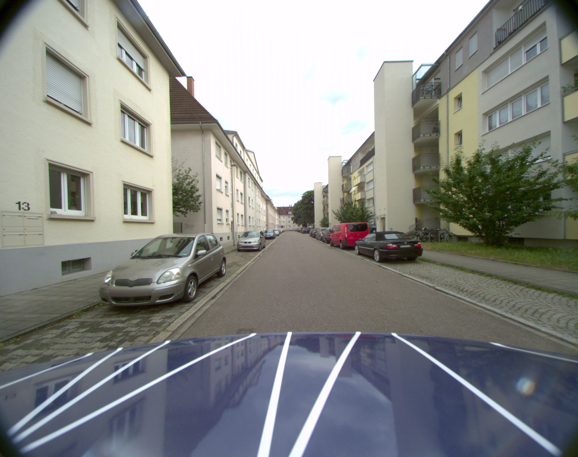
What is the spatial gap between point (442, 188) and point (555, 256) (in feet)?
15.8

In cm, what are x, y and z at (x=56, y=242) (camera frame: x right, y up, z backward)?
(-636, -31, -554)

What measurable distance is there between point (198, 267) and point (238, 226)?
21580 mm

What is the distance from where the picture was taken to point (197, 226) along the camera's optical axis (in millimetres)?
17320

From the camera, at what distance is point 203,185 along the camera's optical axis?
1726 centimetres

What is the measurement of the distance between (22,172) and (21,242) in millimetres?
1671

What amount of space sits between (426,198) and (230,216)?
1987 cm

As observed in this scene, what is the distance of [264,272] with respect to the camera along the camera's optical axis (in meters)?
7.84

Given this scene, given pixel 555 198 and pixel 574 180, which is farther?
pixel 555 198

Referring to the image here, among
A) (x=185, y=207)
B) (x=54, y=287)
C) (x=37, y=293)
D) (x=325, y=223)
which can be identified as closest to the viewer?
(x=37, y=293)

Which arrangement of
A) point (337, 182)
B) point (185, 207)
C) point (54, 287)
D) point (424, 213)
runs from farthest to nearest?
point (337, 182), point (424, 213), point (185, 207), point (54, 287)

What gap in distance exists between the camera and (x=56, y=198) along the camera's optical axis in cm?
571

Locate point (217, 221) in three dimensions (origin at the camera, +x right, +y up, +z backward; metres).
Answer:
(-6.57, 0.87, -18.38)

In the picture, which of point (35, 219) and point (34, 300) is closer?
point (34, 300)

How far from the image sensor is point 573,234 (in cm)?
931

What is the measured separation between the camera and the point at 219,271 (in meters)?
7.72

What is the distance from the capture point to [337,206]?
42428mm

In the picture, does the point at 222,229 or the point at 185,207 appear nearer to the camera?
the point at 185,207

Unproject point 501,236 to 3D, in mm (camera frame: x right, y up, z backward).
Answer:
(10385, -300, -9986)

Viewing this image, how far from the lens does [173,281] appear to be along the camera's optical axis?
4056mm

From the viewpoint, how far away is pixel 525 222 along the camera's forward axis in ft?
31.2

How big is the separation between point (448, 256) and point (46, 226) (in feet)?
48.2

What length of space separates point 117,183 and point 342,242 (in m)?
12.6
